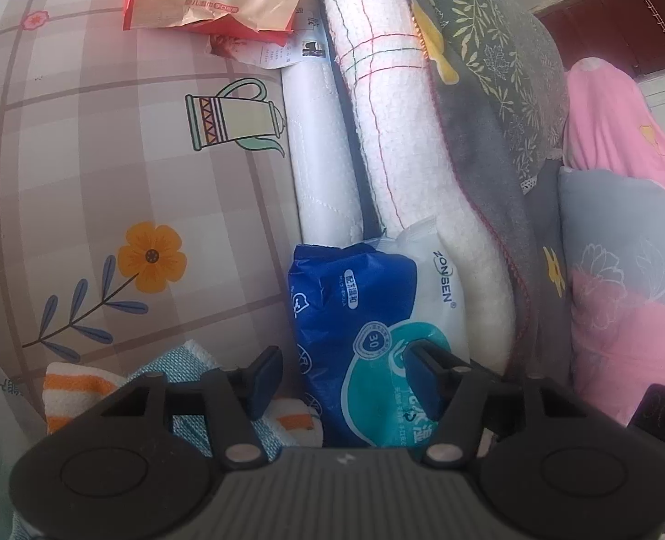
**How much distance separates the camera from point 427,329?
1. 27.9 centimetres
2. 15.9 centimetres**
2.

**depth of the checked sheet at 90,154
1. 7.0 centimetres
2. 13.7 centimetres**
2.

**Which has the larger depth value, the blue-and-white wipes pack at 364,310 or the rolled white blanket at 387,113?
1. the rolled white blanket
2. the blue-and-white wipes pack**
1.

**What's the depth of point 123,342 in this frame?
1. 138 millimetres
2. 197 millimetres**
1.

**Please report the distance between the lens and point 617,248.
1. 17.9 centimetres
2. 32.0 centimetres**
2.

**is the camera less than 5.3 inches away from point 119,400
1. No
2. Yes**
2.

